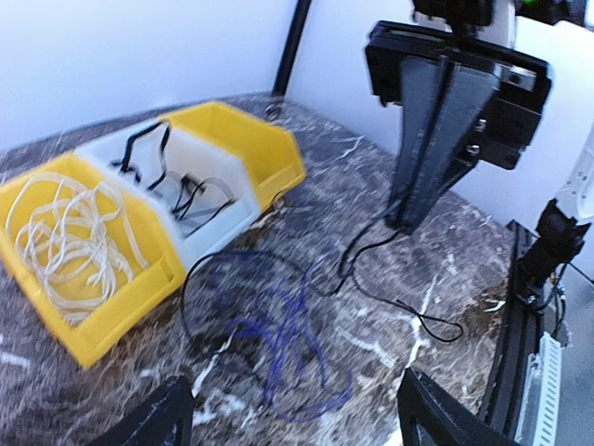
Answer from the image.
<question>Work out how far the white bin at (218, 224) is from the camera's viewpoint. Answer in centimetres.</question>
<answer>30.4</answer>
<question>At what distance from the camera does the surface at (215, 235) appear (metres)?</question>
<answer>0.297</answer>
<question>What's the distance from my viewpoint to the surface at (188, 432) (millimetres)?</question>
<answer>82</answer>
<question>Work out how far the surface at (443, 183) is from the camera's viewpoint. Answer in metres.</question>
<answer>0.136</answer>
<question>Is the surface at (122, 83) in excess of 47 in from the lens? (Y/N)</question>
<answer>N.</answer>
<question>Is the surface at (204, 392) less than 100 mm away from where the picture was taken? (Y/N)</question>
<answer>N.</answer>
